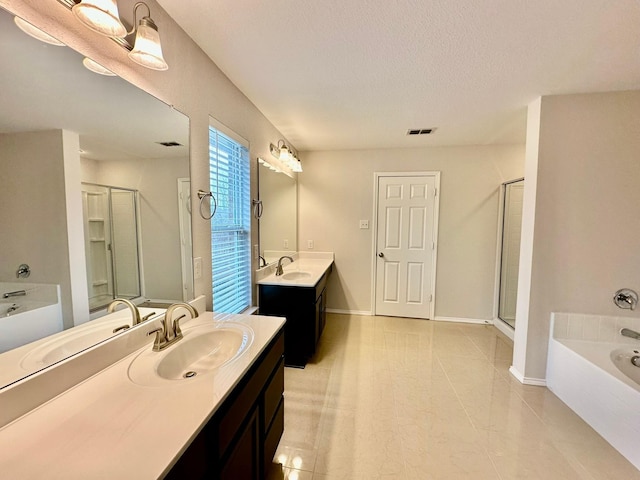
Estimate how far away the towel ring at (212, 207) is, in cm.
164.7
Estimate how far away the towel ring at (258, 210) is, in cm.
246.5
